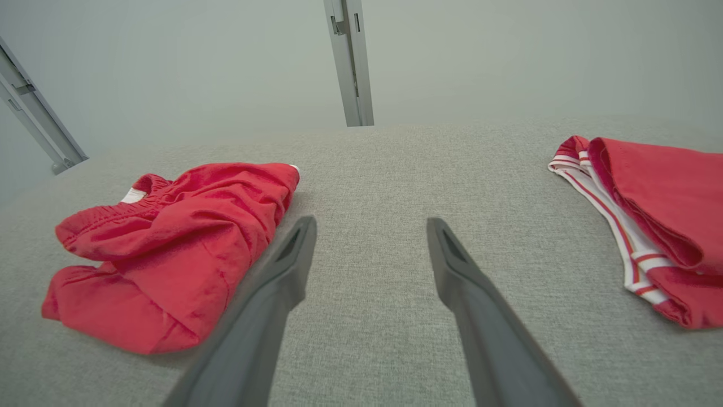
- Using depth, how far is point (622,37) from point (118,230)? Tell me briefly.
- That's roughly 0.862 m.
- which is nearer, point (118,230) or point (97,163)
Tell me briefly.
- Closer: point (118,230)
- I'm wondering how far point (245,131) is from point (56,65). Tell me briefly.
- Just about 0.561 m.
